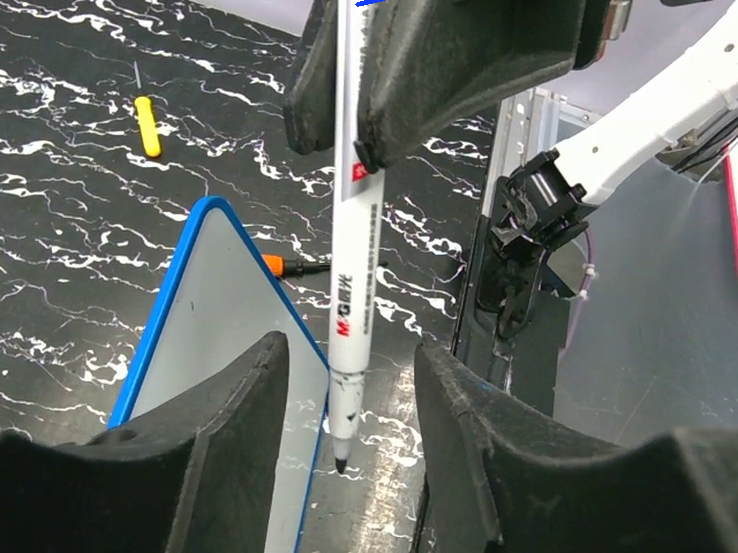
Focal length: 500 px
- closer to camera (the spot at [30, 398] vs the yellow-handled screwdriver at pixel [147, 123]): spot at [30, 398]
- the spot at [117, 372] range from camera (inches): 18.7
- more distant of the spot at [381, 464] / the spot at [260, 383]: spot at [381, 464]
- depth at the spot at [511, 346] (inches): 22.5
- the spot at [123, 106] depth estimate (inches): 24.1
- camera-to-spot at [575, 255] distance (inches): 25.1
